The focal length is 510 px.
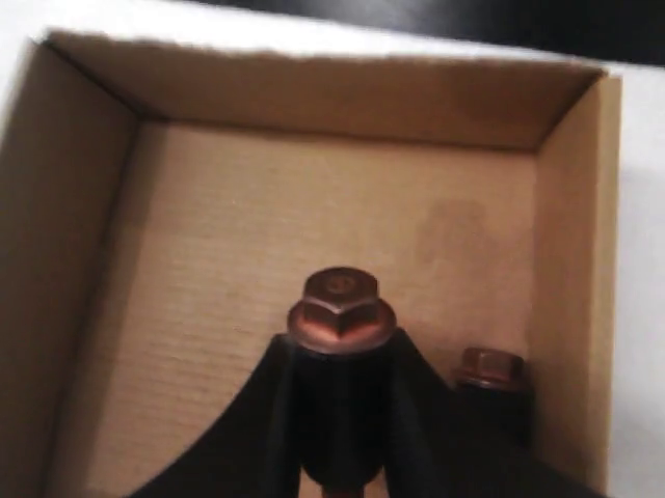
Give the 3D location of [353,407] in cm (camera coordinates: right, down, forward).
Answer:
(0.3, 3.4, 9.5)

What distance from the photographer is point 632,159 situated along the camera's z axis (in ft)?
0.583

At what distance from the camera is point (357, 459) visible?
0.334 ft

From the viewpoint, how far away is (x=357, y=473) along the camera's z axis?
10.4 centimetres

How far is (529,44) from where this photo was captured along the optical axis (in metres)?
0.201

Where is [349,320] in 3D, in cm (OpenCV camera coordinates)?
(0.2, 1.7, 9.0)

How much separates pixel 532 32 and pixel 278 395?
0.176 m

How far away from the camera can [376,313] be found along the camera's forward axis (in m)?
0.094

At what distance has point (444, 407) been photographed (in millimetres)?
86

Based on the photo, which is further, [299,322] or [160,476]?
[299,322]

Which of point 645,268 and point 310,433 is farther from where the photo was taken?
point 645,268

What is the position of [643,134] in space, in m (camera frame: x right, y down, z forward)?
(0.107, -0.032, 0.180)

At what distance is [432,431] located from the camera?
0.080 metres

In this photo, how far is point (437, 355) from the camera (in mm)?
165

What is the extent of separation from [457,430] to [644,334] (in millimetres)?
111

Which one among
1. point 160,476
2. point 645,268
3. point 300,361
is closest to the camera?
point 160,476

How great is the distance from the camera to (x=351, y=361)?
90mm

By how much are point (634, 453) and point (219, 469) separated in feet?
0.435

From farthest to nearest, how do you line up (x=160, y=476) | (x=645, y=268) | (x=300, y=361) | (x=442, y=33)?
(x=442, y=33)
(x=645, y=268)
(x=300, y=361)
(x=160, y=476)

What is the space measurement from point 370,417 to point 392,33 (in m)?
0.161

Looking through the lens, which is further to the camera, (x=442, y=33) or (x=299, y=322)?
(x=442, y=33)

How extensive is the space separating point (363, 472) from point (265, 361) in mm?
30

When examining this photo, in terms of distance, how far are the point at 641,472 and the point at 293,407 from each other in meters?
0.112
